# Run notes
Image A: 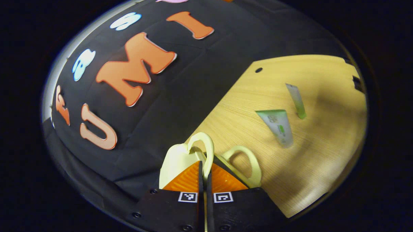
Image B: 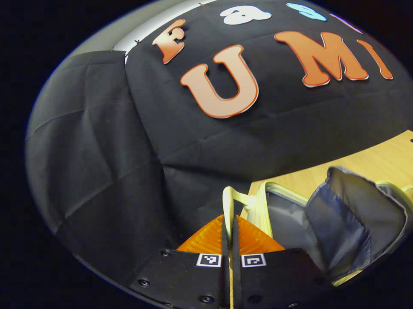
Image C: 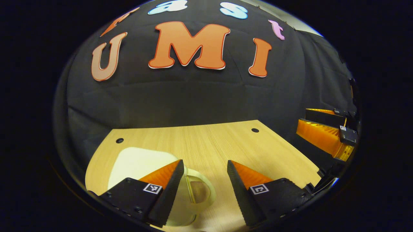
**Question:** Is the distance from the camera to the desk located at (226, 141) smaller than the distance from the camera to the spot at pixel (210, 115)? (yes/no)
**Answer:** Yes.

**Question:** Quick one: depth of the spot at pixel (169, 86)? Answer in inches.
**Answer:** Approx. 18.1 inches.

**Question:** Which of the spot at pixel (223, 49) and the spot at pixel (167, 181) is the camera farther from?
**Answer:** The spot at pixel (223, 49).

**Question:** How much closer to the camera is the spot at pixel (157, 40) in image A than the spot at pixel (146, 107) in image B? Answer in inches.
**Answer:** 7.8 inches.

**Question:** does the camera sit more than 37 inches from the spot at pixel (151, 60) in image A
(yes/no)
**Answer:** No.

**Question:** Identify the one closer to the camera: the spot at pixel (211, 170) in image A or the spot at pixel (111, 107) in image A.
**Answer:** The spot at pixel (211, 170) in image A.

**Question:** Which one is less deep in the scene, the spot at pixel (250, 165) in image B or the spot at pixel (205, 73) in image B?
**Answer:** The spot at pixel (205, 73) in image B.

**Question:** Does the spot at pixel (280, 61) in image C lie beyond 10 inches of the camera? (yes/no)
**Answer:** Yes.

